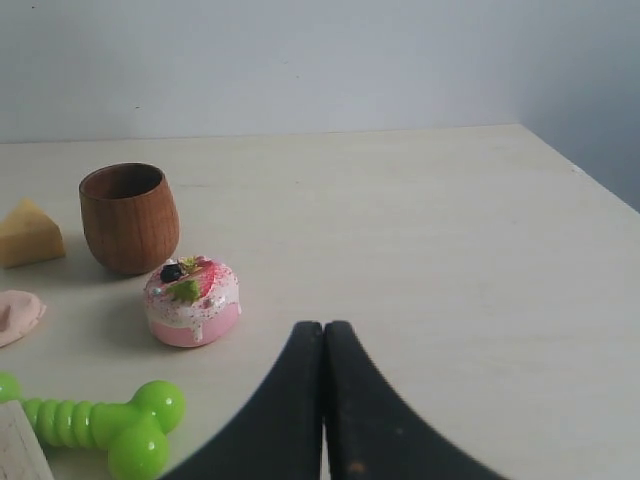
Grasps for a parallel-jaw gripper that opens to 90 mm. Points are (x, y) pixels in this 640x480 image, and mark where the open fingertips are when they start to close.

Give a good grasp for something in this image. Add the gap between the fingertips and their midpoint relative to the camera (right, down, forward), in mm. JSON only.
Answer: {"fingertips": [[131, 311], [250, 291]], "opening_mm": 83, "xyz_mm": [-91, 58, 358]}

